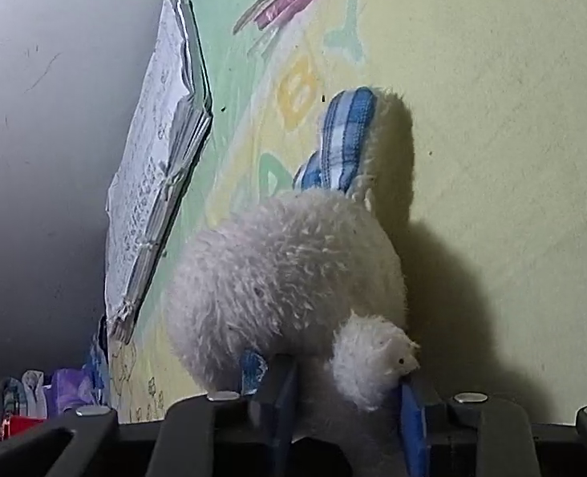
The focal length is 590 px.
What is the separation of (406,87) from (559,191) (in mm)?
87

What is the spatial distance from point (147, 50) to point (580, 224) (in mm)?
580

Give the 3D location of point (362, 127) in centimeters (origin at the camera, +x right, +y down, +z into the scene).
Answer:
(2.3, -3.7, 19.7)

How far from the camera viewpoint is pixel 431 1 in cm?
20.7

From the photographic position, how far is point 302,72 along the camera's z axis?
0.992 ft

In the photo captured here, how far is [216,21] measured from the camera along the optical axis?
46.9 centimetres

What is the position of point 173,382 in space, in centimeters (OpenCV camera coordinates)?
(-9.4, 11.1, 45.2)

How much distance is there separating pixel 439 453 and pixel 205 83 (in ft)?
1.36

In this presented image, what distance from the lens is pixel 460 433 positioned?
3.76 inches

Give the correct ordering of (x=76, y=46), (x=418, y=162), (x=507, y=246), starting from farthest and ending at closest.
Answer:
(x=76, y=46), (x=418, y=162), (x=507, y=246)

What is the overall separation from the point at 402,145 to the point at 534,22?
71 millimetres

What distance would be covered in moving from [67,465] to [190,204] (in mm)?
393

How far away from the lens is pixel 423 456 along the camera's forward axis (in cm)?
9.5

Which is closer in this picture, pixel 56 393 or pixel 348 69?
pixel 348 69

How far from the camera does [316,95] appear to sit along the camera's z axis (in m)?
0.29

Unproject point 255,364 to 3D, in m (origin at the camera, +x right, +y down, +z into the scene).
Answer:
(-0.009, 0.030, 0.143)

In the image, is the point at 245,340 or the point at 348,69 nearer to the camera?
the point at 245,340

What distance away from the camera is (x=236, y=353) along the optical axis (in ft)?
0.47

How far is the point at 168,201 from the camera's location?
1.604ft

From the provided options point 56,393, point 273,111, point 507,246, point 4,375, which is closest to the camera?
point 507,246

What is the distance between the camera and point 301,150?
11.46 inches

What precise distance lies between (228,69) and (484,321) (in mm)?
304

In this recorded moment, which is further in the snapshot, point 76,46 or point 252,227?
point 76,46
